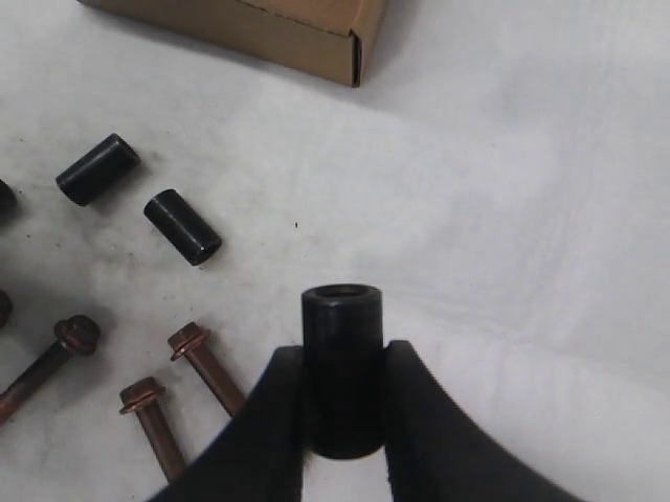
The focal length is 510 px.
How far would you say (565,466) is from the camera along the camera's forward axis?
0.23 metres

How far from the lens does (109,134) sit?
250mm

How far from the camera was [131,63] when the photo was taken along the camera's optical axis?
0.836 ft

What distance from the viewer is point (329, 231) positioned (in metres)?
0.24

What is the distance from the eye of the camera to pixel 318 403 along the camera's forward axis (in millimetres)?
108

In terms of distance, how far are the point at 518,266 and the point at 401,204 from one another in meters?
0.06

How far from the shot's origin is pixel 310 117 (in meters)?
0.25

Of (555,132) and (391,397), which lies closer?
(391,397)

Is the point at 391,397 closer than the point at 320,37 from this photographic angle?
Yes

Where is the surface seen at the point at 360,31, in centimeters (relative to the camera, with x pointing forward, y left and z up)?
(21.0, -0.9, 8.0)

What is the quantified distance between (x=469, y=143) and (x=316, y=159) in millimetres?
74

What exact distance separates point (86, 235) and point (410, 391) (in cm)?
20.3

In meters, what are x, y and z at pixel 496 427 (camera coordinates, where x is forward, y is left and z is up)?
(0.229, -0.070, -0.088)

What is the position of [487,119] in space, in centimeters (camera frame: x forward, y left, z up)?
(24.7, -7.1, 5.2)

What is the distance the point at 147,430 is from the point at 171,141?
13.2 cm

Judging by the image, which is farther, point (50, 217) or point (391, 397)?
point (50, 217)

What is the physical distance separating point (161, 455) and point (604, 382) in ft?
0.65

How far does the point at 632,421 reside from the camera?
0.23m

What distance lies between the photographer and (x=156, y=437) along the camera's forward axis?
22.5 centimetres

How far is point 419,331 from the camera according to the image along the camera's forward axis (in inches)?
9.26

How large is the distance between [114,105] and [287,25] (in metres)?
0.10
